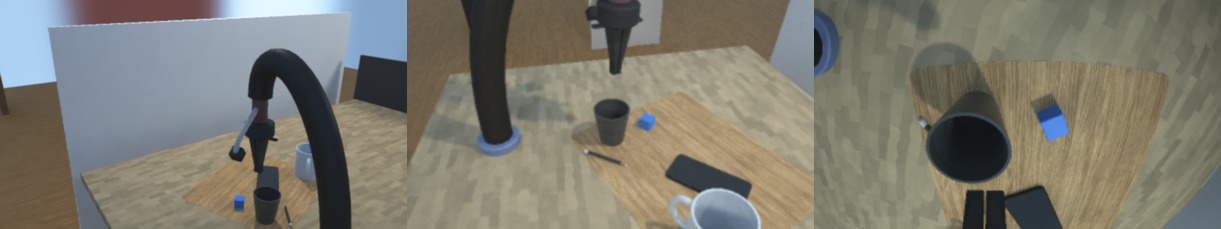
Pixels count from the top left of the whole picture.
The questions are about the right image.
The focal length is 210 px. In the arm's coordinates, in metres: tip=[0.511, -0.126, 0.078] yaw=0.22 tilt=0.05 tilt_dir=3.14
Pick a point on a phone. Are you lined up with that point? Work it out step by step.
Phone: pixel (1033, 214)
Spot straight below the gripper: (993, 108)
Gap right in the picture ≈ 0.078 m
Gap up in the picture ≈ -0.201 m
Picture right, in the arm's axes = (cos(yaw), sin(yaw)) = (cos(0.22), sin(0.22)) = (0.976, 0.218)
Picture up, in the arm's axes = (-sin(yaw), cos(yaw)) = (-0.218, 0.976)
Move = gap right * picture right + gap up * picture up = 0.078 * (0.976, 0.218) + (-0.201) * (-0.218, 0.976) = (0.120, -0.179) m
Target = tip + move = (0.511, -0.126) + (0.120, -0.179) = (0.631, -0.305) m
Distance to move = sqrt(0.120^2 + (-0.179)^2) = 0.216 m
Lined up (within 0.02 m)? 0.216 >= 0.02, so no
